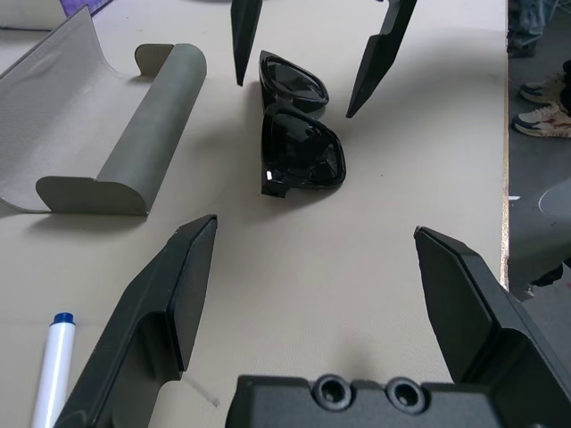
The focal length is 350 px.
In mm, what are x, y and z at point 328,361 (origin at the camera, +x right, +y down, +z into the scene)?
(18, 60, 145)

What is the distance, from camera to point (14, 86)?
0.650 ft

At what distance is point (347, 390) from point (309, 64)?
297mm

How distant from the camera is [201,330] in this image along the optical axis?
0.510 feet

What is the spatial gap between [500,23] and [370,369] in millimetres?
377

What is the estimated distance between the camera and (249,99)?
0.273 m

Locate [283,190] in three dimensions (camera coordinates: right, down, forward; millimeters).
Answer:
(-1, -14, 191)

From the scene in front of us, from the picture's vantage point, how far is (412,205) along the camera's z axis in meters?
0.201

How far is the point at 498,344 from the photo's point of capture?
0.079 metres

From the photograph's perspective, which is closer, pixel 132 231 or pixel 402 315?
pixel 402 315

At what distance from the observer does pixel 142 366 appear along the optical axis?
0.076m

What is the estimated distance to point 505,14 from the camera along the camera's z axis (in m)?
0.366

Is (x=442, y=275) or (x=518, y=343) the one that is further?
(x=442, y=275)

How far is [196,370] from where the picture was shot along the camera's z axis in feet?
0.474

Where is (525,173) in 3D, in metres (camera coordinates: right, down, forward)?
(0.853, -0.151, 1.242)

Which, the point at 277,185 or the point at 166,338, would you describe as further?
the point at 277,185

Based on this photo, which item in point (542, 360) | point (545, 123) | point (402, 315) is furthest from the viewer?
point (545, 123)

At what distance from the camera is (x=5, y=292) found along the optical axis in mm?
169

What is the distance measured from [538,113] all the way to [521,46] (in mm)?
500

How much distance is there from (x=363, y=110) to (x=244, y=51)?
9.6 centimetres

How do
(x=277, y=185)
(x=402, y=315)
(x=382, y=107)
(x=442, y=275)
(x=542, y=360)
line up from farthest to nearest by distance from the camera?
(x=382, y=107), (x=277, y=185), (x=402, y=315), (x=442, y=275), (x=542, y=360)

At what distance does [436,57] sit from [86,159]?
296 millimetres

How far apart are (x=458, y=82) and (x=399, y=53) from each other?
0.210ft
